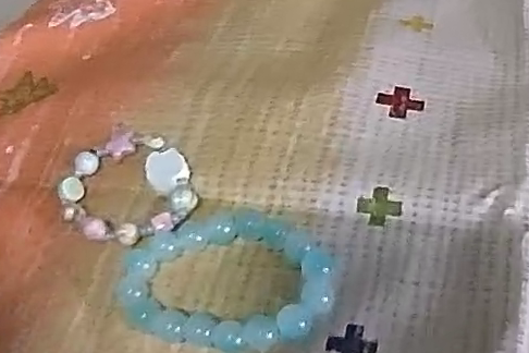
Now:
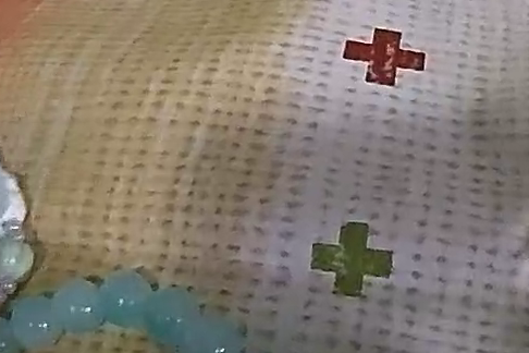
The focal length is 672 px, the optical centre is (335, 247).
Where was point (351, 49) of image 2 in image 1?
[380, 98]
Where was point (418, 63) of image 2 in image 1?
[420, 106]
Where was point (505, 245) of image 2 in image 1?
[464, 199]
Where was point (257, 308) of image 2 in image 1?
[326, 231]
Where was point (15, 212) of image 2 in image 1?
[185, 174]
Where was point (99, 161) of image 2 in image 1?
[228, 152]
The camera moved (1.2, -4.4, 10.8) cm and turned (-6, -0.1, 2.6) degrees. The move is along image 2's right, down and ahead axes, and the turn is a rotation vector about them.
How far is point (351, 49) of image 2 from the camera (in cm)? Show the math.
Same point in image 1: (380, 98)
Lens distortion: too large to triangulate
Estimated depth ≈ 16.7 cm
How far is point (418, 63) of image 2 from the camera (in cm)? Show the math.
Same point in image 1: (420, 106)
Lens distortion: too large to triangulate
Estimated depth ≈ 16.2 cm
